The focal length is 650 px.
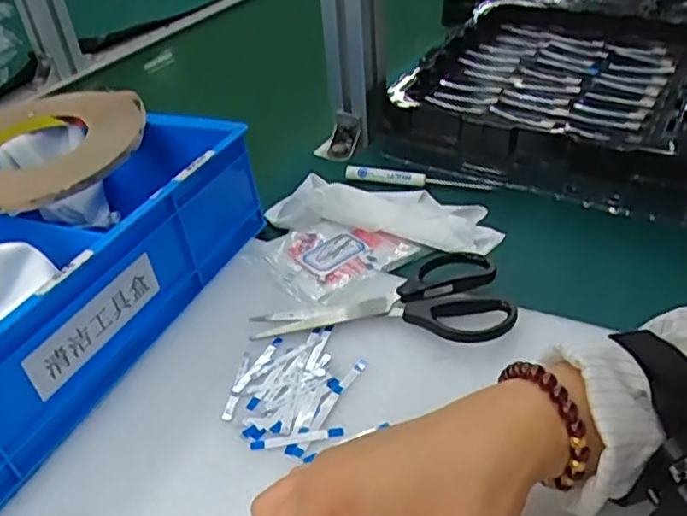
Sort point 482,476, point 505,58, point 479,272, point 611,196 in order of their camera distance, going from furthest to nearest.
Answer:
point 505,58
point 611,196
point 479,272
point 482,476

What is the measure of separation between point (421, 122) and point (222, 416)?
0.323m

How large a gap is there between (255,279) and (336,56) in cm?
24.8

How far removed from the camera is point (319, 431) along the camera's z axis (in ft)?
1.167

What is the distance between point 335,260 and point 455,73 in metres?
0.293

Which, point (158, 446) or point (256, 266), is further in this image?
point (256, 266)

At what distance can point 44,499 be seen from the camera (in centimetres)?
33.6

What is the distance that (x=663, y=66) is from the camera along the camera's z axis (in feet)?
2.013

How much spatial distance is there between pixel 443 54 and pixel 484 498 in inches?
20.88

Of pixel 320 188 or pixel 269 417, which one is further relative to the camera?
pixel 320 188

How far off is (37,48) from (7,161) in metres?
0.388

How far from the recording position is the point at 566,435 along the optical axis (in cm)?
26.4

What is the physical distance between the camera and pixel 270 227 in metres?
0.525

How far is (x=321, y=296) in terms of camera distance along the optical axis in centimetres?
43.8

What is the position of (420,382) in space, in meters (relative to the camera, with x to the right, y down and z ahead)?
(0.045, 0.073, 0.381)

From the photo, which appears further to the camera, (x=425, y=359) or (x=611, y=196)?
(x=611, y=196)

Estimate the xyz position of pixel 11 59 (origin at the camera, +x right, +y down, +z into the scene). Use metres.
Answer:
(-0.429, -0.257, 0.842)

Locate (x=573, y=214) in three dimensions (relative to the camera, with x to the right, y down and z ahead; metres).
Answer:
(0.184, -0.035, 0.522)

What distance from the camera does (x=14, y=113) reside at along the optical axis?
52.8 centimetres

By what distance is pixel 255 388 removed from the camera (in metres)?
0.384

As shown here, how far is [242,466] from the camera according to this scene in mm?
343

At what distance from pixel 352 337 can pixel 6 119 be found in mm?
339

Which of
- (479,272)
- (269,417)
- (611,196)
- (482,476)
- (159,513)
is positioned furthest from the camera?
(611,196)
